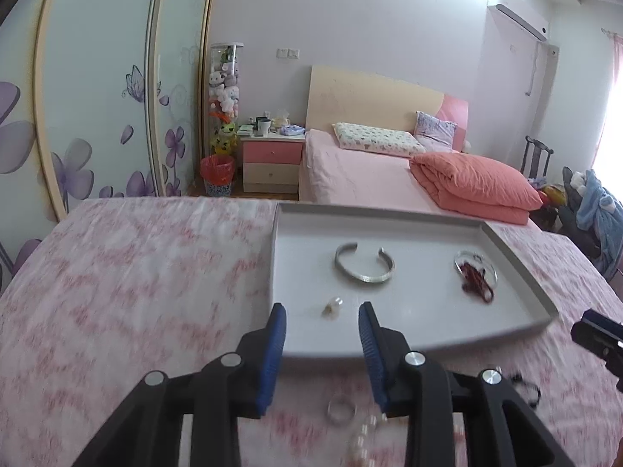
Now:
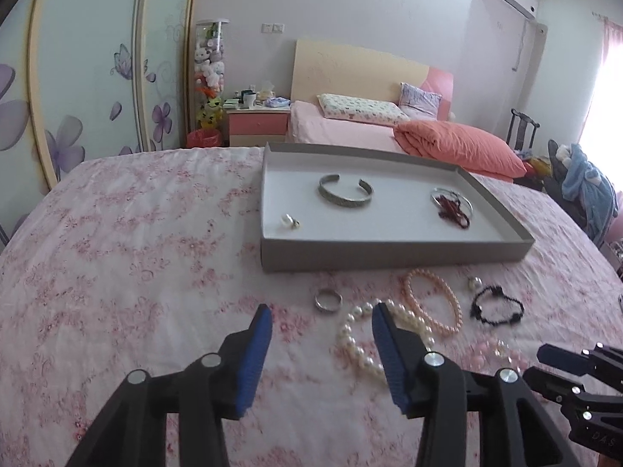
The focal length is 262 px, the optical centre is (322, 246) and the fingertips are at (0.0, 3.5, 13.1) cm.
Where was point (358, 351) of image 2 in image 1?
[369, 466]
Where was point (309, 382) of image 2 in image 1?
out of view
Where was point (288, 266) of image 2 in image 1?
[299, 366]
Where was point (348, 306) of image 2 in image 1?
[362, 415]
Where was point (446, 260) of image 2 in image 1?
[467, 351]
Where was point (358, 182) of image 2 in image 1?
[378, 252]
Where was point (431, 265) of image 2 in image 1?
[451, 356]
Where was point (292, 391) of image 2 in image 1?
out of view
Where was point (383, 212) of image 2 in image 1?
[403, 288]
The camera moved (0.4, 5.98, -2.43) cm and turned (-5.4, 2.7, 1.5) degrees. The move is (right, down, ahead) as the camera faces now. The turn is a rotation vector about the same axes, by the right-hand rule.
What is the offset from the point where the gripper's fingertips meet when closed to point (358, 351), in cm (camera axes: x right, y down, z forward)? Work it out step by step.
Match in image 1: (369, 466)
Lens distortion: too large to triangulate
Depth by eye ≈ 16.2 cm
Right of the camera ≈ 2.3 cm
Down from the camera ≈ 6.9 cm
From the fingertips = (right, down, depth) − fingertips = (2.3, 6.9, 16.2) − (0.0, 3.5, 13.1) = (2.3, 3.4, 3.1) cm
Between the fingers? no
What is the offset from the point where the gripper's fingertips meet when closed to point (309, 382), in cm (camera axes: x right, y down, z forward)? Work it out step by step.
Match in image 1: out of view, so can't triangulate
Depth by eye ≈ 14.6 cm
Right of the camera ≈ -0.8 cm
Down from the camera ≈ 8.4 cm
From the fingertips = (right, down, depth) − fingertips = (-0.8, 8.4, 14.6) − (0.0, 3.5, 13.1) = (-0.8, 4.9, 1.5) cm
Between the fingers? no
